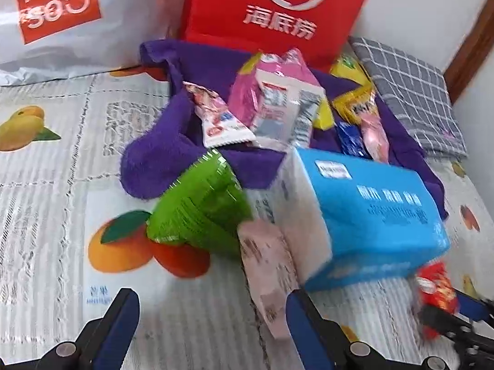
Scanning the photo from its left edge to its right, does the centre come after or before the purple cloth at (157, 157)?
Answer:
after
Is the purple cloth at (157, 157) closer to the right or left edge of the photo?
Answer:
left
